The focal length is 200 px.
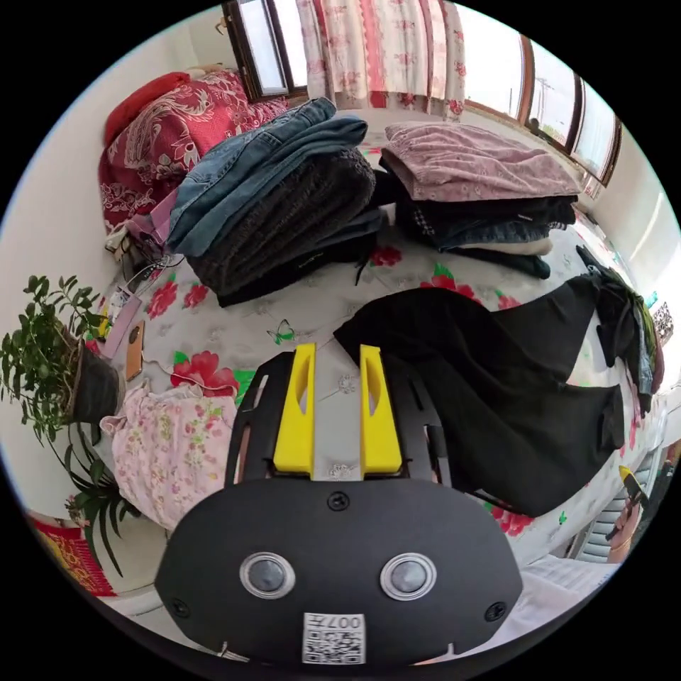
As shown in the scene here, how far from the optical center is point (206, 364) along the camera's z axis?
424mm

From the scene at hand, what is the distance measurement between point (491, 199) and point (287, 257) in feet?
1.521

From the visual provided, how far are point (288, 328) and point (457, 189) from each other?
1.522 ft

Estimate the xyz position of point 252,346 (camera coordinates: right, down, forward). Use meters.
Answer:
(-0.211, 0.000, 0.434)

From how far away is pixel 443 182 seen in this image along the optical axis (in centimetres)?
27.3

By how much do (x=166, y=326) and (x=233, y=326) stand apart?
11.15 inches

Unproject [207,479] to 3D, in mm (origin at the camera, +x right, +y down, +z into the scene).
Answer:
(-242, 235, 258)

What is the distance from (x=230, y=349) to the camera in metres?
0.435

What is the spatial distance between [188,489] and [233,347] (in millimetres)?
327

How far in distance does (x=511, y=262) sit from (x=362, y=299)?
20.30 inches

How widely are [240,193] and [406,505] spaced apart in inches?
15.53

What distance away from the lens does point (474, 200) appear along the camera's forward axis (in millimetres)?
278

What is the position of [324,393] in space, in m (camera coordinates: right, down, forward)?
(-0.038, 0.092, 0.388)

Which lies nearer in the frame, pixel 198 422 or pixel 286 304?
pixel 198 422

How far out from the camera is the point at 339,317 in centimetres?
45.2

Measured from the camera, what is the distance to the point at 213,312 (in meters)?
0.482

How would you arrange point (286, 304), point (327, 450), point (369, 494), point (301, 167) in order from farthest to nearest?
point (286, 304), point (327, 450), point (301, 167), point (369, 494)

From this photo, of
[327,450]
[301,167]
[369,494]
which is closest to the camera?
[369,494]

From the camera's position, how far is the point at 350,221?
1.314ft

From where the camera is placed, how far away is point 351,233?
0.433 metres

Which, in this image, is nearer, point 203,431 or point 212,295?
point 203,431

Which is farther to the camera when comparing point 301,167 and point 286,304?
point 286,304

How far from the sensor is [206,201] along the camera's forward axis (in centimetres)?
24.2
